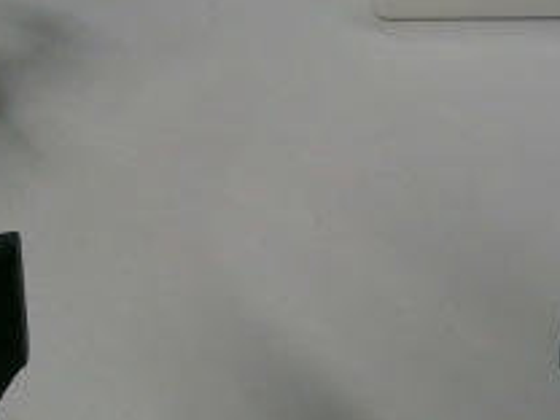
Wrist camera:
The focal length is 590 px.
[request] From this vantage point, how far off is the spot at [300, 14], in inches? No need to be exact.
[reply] 12 inches
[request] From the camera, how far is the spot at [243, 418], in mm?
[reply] 174 millimetres
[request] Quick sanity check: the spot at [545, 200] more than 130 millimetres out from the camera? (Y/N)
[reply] Y
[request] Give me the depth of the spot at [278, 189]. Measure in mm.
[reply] 231 millimetres
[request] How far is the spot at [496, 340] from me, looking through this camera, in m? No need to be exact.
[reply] 0.17 metres
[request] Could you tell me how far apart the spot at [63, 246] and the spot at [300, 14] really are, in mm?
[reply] 170 millimetres
